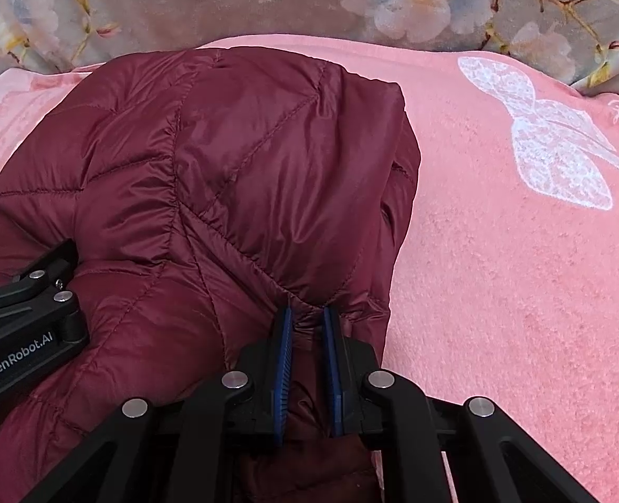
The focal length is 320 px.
- How far is the spot at (489, 303) from me, looking through this camera?
a: 68 millimetres
b: 33 millimetres
c: 284 millimetres
d: 139 millimetres
- d
- Determine the additional camera distance of the pink blanket located at (544, 305) over the spot at (361, 212).
a: 87 millimetres
b: 42 millimetres
c: 21 millimetres
d: 178 millimetres
- c
- What is the distance between the camera and the spot at (217, 132)?
a: 413 millimetres
b: 217 millimetres
c: 787 millimetres
d: 114 millimetres
- d
